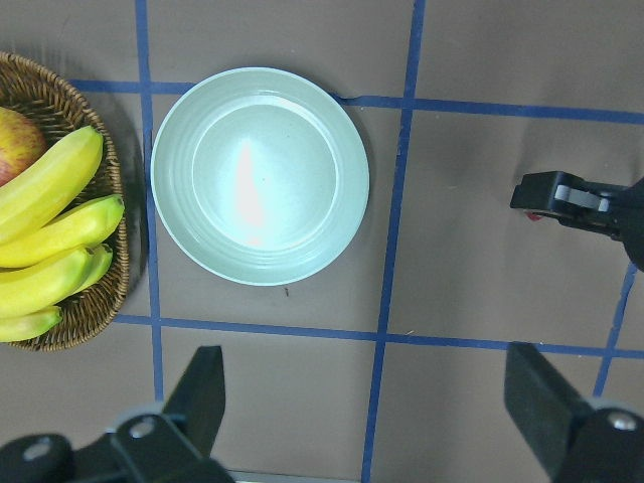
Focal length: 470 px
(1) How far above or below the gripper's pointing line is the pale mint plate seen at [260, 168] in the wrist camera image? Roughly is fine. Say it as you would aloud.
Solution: up by five centimetres
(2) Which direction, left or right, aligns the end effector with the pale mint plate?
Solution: left
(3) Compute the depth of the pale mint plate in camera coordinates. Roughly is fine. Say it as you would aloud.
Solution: forty-four centimetres
